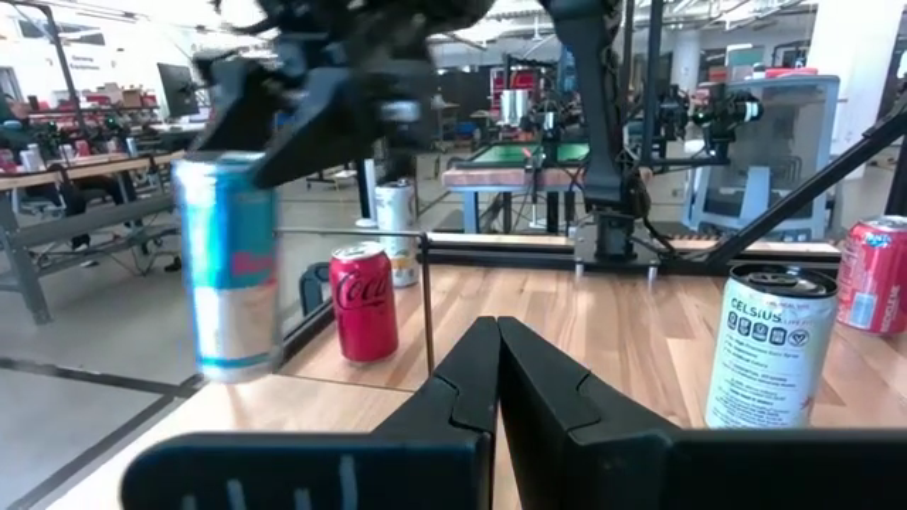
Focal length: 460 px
Operator: In this photo, with respect to the blue energy-drink can seen at [228, 210], does the white can seen at [780, 309] appear left or right?
Robot: right
Operator: Quick check: is the red can seen at [360, 262] narrow enough for fingers that open to 30 mm?
Robot: no
Operator: Hey, in this wrist-cam shot, is the blue energy-drink can seen at [228, 210] down or up from the white can seen at [780, 309]?
Robot: up
Operator: which direction does the red can seen at [360, 262] need to be dragged to reach the white can seen at [780, 309], right or left?
Robot: right
Operator: Does the white can seen at [780, 309] lie closer to the camera than the red can seen at [360, 262], or farther from it?
Robot: closer
Operator: Would the gripper, opening to 20 mm, be too small for the blue energy-drink can seen at [228, 210]?
Robot: yes
Operator: To get the blue energy-drink can seen at [228, 210] over to the red can seen at [360, 262], would it have to move closer to the camera or farther from the camera?
Robot: farther
